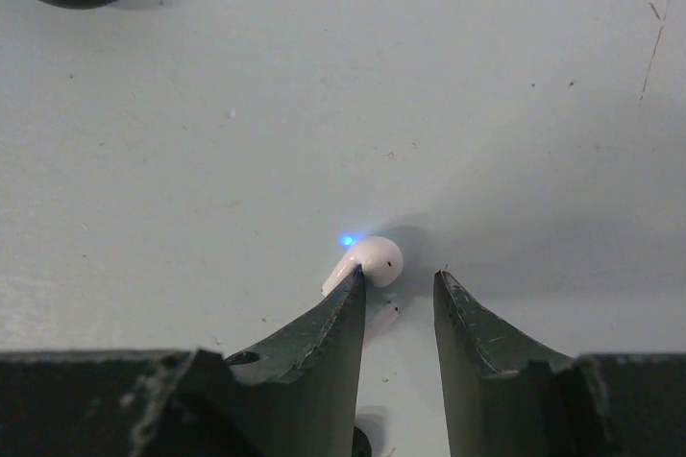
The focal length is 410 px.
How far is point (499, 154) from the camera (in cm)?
14.4
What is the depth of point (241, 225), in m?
0.143
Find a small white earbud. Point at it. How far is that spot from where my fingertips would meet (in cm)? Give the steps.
Where the fingertips would meet: at (398, 279), depth ≈ 14.9 cm
Small white earbud: at (375, 253), depth ≈ 14.8 cm
Ahead = object depth − fingertip depth = 14.8 − 14.9 = -0.1 cm
Right of the fingertips ≈ -0.8 cm
Down from the fingertips ≈ -0.9 cm
Distance = √(ahead² + right² + down²) = √((-0.1)² + (-0.8)² + (-0.9)²) = 1.2 cm
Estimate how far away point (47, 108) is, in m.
0.128
